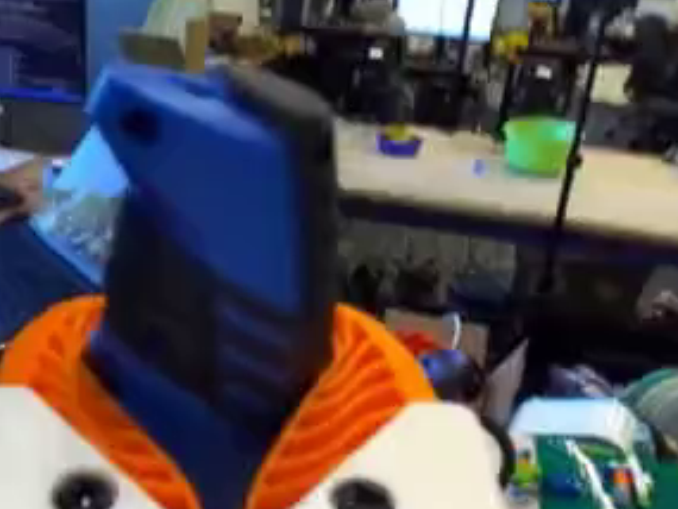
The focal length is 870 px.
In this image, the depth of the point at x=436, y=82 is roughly four hundred sixty-eight centimetres.
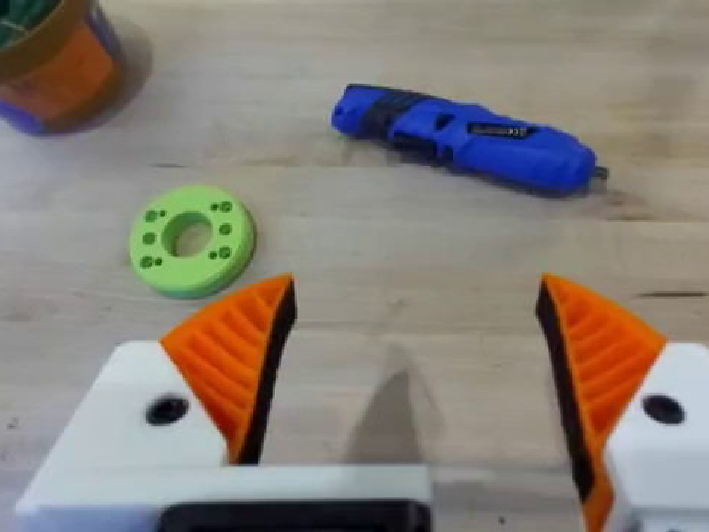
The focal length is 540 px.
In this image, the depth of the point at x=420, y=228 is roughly thirty-two centimetres.
